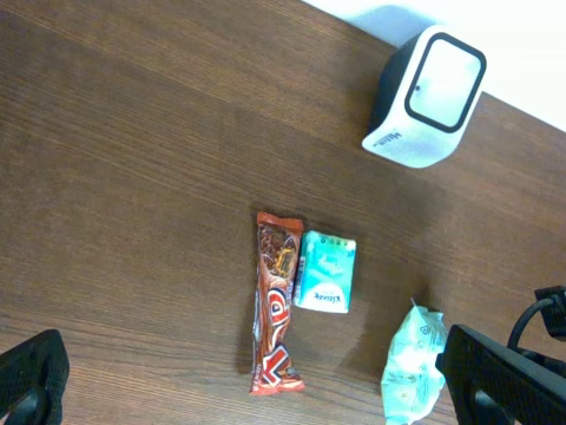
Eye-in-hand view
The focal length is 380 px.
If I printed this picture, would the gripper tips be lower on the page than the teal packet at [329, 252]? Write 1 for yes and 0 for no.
1.
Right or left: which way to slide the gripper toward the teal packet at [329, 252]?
Right, that's it.
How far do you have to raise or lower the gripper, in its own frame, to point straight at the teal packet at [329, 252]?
It's 13.0 cm down.
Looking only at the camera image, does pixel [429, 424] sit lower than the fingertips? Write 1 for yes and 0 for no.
1.
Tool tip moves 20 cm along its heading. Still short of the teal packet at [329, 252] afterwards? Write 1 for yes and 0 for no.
1
